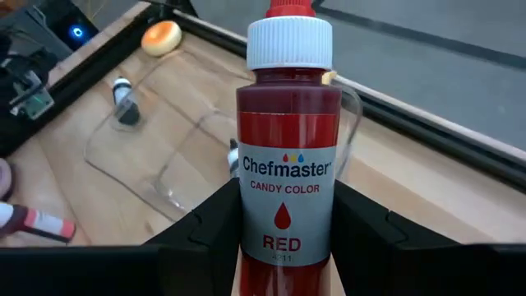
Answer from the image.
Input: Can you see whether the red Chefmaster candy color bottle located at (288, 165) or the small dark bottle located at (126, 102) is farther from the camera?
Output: the small dark bottle
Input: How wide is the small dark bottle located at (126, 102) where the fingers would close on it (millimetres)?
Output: 33 millimeters
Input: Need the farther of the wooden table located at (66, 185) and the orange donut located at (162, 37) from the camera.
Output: the orange donut
